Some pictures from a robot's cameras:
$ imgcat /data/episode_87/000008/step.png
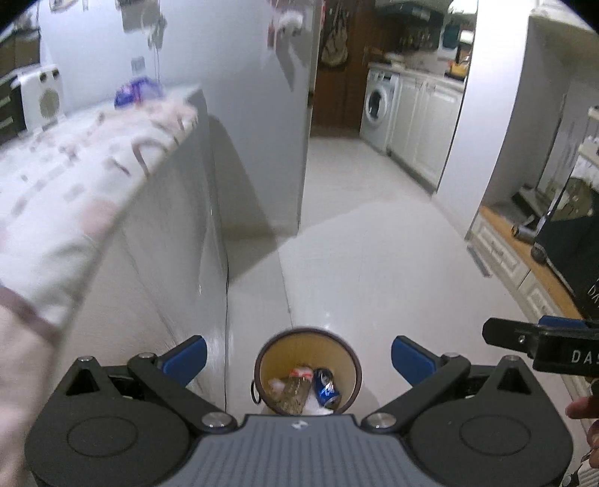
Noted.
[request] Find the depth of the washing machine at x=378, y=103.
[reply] 2.319 m
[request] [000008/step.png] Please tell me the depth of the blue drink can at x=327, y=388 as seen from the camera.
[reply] 0.701 m
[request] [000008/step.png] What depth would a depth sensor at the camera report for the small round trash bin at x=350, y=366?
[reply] 0.658 m
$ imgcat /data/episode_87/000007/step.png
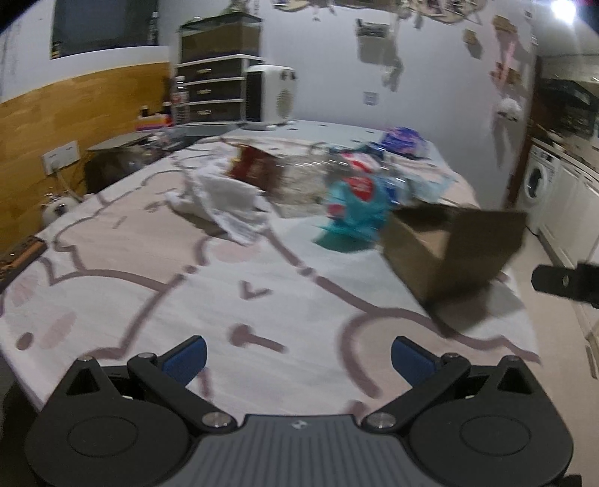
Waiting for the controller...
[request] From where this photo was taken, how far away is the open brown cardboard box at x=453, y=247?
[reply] 0.196 m
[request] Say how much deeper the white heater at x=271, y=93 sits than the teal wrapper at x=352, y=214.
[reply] 0.501 m
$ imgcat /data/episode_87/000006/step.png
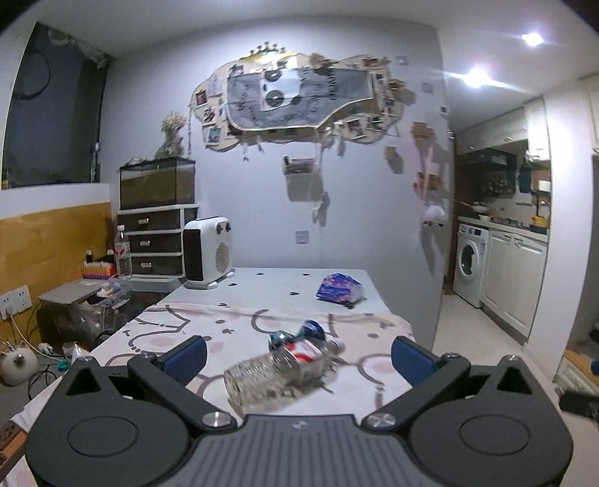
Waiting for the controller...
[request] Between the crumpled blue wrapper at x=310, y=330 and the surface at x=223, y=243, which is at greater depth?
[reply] The surface at x=223, y=243
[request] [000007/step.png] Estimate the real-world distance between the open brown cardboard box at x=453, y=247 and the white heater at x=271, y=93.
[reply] 0.846 m
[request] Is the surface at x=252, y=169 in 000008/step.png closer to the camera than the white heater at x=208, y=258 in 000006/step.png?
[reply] No
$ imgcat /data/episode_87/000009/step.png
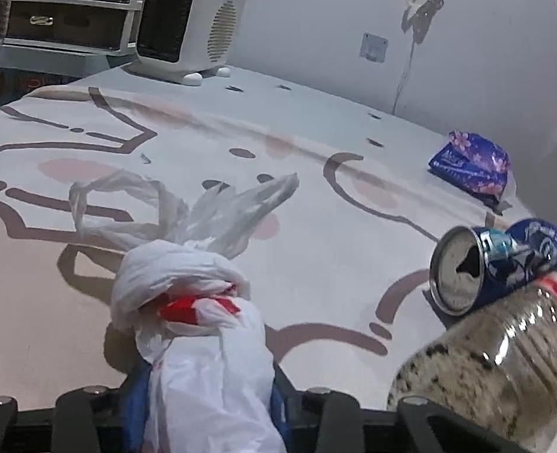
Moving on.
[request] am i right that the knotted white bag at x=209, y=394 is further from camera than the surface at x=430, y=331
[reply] No
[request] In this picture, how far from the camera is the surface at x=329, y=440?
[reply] 0.079 m
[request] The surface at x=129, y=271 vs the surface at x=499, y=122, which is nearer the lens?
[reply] The surface at x=129, y=271
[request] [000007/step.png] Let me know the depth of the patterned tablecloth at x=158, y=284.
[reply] 0.240 m
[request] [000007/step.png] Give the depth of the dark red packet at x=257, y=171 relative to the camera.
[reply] 0.359 m
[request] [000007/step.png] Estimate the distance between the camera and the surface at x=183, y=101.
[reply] 0.925 m
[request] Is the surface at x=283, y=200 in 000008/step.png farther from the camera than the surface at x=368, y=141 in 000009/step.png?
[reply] Yes
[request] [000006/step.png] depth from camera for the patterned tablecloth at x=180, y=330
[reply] 0.628 m
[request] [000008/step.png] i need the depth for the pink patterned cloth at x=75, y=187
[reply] 0.177 m
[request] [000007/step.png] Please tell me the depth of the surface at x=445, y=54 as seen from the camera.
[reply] 0.719 m
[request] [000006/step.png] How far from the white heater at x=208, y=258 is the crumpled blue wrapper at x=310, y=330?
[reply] 0.558 m
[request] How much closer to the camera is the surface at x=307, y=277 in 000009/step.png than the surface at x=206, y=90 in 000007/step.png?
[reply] 0.645 m
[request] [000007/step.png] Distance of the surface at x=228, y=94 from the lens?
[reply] 0.905 m
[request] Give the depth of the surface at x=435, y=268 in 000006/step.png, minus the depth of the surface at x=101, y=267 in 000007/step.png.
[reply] 0.935 m
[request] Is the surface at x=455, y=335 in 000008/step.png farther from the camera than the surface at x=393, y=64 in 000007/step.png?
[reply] Yes
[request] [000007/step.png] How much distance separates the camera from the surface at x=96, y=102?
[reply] 0.766 m
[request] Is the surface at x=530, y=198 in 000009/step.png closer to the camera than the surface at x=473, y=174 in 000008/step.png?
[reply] Yes
